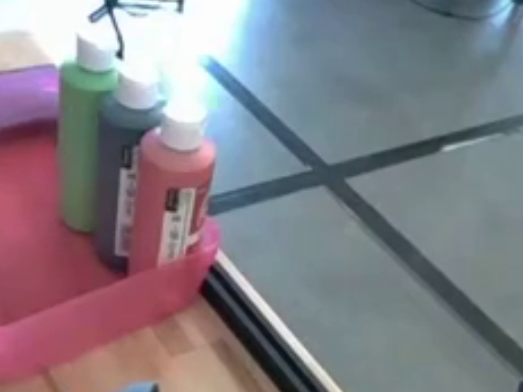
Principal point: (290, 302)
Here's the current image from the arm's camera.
**What is the position of the red bottle expressed in the camera frame? Axes: x forward, y right, z up. Answer in mm.**
(466, -68, 88)

